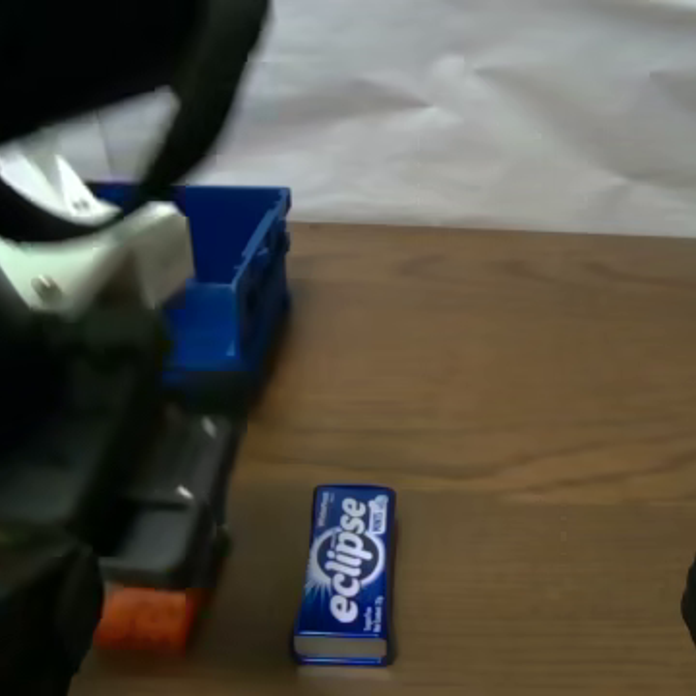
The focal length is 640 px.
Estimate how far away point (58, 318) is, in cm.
16.7
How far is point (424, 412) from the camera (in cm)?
38.1
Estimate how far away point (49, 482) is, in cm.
13.6
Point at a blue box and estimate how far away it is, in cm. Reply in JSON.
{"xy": [345, 637], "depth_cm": 24.0}
